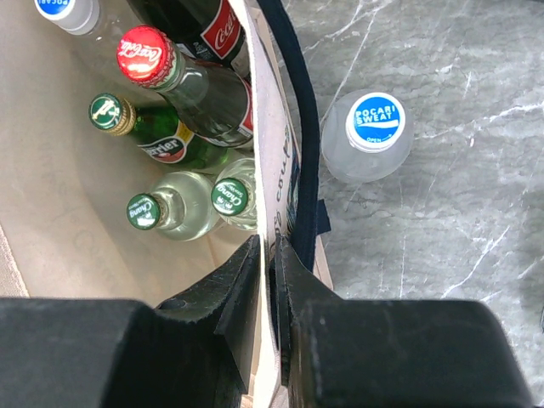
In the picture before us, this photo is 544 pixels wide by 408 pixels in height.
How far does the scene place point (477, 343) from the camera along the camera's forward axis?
31 mm

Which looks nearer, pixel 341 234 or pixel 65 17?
pixel 65 17

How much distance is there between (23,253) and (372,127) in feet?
0.745

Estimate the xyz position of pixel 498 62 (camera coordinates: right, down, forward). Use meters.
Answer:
(0.235, -0.149, 0.352)

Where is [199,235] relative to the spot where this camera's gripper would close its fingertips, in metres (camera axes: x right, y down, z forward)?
(-0.066, 0.012, 0.154)

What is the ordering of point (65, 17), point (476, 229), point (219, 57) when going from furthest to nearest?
point (476, 229)
point (219, 57)
point (65, 17)

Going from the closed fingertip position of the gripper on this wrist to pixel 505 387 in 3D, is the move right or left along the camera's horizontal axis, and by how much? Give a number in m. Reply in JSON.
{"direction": "right", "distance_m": 0.025}

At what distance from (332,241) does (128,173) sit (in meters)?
0.232

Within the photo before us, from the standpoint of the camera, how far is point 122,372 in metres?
0.037

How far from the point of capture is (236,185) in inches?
9.11

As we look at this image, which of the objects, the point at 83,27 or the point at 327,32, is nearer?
the point at 83,27

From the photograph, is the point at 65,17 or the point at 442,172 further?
the point at 442,172

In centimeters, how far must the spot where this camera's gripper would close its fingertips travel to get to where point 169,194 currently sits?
14.5

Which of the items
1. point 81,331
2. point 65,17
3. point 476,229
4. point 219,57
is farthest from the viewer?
point 476,229

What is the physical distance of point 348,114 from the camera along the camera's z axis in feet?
0.608

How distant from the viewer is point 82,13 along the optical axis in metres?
0.208

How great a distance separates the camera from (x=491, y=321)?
32 mm

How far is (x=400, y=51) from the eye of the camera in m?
0.367

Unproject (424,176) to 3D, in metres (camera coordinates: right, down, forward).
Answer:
(0.163, -0.029, 0.370)

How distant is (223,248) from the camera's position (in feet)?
1.336

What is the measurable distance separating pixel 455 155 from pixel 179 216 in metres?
0.296

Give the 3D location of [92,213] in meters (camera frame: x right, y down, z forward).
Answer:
(-0.152, 0.009, 0.271)

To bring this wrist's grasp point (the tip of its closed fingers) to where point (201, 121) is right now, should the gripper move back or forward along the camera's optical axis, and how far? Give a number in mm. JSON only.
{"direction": "forward", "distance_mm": 80}

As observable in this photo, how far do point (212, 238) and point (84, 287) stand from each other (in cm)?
18.4

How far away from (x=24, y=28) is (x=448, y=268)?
0.437m

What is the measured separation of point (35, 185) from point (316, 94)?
286 millimetres

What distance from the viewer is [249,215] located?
9.81 inches
